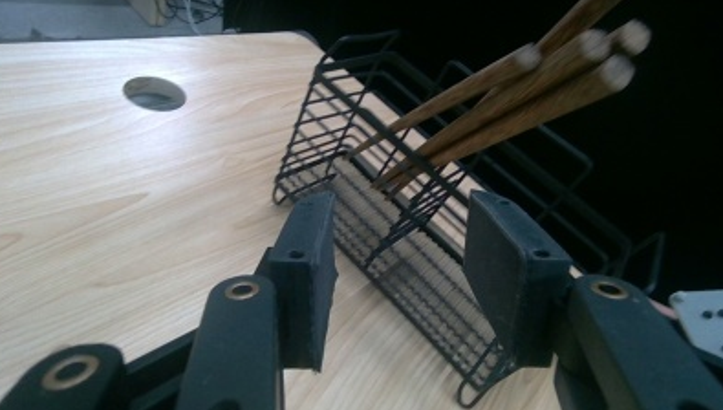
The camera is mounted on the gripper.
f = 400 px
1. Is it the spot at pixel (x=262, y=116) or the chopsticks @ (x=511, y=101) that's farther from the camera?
The spot at pixel (x=262, y=116) sits farther back.
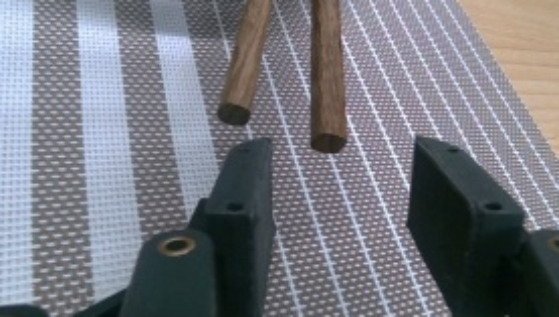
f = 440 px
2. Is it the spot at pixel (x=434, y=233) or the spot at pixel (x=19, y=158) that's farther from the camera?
The spot at pixel (x=19, y=158) sits farther back.
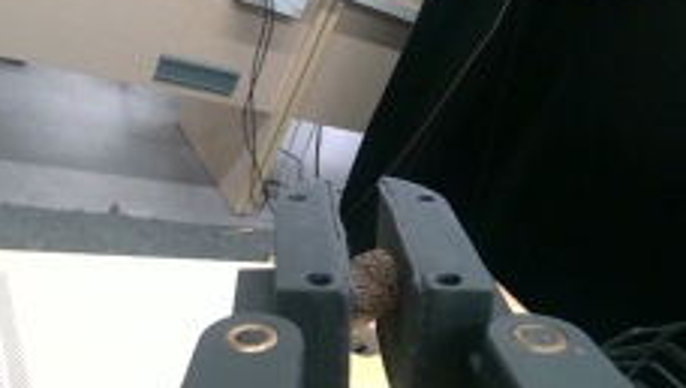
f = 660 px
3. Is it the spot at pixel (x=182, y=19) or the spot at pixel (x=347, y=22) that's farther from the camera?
The spot at pixel (x=347, y=22) sits farther back.
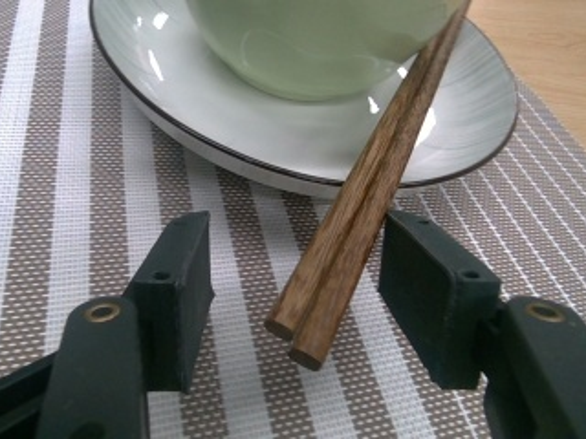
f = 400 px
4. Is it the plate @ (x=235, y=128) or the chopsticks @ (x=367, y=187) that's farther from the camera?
The plate sits farther back.
